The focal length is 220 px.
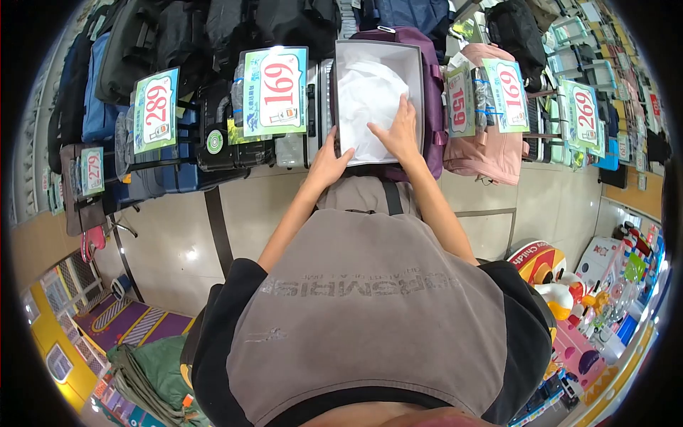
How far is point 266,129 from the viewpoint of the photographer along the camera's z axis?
0.432 m

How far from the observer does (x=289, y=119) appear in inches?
17.40

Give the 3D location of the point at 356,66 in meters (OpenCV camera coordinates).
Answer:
(0.031, -0.364, 0.461)

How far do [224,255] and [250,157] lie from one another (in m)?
1.294

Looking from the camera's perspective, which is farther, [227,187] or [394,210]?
[227,187]

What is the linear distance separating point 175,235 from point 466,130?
7.924ft

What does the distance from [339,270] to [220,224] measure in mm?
1676

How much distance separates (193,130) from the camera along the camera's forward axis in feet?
2.464

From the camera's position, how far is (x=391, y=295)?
0.217 meters

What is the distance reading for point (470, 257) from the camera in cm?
37.0

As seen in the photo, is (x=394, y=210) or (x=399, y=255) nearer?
(x=399, y=255)

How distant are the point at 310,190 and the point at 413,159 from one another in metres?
0.222

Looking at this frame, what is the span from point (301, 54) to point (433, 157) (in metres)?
0.439

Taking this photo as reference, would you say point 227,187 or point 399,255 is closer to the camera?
point 399,255

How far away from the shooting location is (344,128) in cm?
53.0

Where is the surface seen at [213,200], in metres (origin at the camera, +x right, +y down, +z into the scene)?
(-1.044, -0.098, 1.535)

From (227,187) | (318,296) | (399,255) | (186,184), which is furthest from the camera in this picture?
(227,187)

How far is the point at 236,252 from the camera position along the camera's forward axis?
165.5cm

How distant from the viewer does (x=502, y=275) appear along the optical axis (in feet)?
0.856

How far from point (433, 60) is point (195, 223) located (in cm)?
200.8

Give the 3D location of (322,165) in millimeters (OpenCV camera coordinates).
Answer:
(-45, -97, 449)

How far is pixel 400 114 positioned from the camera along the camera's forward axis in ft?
1.455

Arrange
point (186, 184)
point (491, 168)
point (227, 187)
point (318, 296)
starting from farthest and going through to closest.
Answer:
1. point (227, 187)
2. point (186, 184)
3. point (491, 168)
4. point (318, 296)
